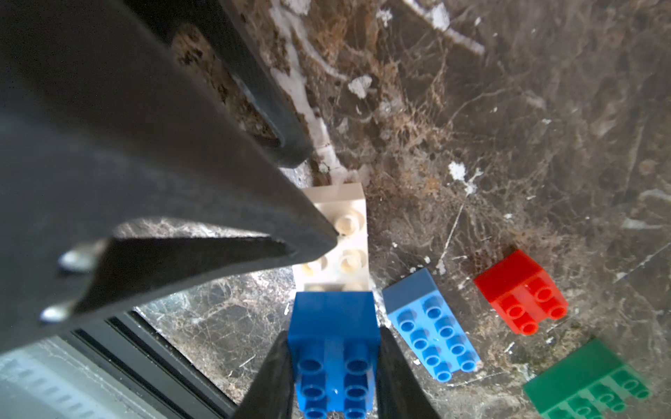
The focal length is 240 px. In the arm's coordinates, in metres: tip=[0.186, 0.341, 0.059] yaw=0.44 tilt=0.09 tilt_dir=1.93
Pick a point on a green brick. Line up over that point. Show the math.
Green brick: at (585, 386)
Where the gripper would land: (336, 342)
Offset right in the image ≈ 0.171 m
Offset up in the image ≈ -0.080 m
Image right, in the arm's axes = (cos(yaw), sin(yaw)) = (cos(0.44), sin(0.44)) = (0.905, 0.426)
Image up, in the arm's axes = (-sin(yaw), cos(yaw)) = (-0.426, 0.905)
Move = offset right · image right + offset up · image up = 0.171 · (0.905, 0.426) + (-0.080) · (-0.426, 0.905) = (0.189, 0.000) m
Target = tip + move = (0.186, 0.341) + (0.189, 0.000) = (0.375, 0.341) m
Length of the move = √(0.189² + 0.000²) = 0.189 m
Lined up before the move (within 0.02 m)? 0.189 ≥ 0.02, so no
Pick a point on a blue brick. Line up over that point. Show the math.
Blue brick: at (420, 315)
Where the gripper would land: (336, 342)
Offset right in the image ≈ 0.048 m
Offset up in the image ≈ -0.018 m (measured in the arm's xy plane; from this camera angle, the point appears above the landing spot)
Image right, in the arm's axes = (cos(yaw), sin(yaw)) = (cos(0.44), sin(0.44)) = (0.905, 0.426)
Image up, in the arm's axes = (-sin(yaw), cos(yaw)) = (-0.426, 0.905)
Move = offset right · image right + offset up · image up = 0.048 · (0.905, 0.426) + (-0.018) · (-0.426, 0.905) = (0.051, 0.004) m
Target = tip + move = (0.186, 0.341) + (0.051, 0.004) = (0.237, 0.345) m
Length of the move = √(0.051² + 0.004²) = 0.051 m
Lined up before the move (within 0.02 m)? 0.051 ≥ 0.02, so no
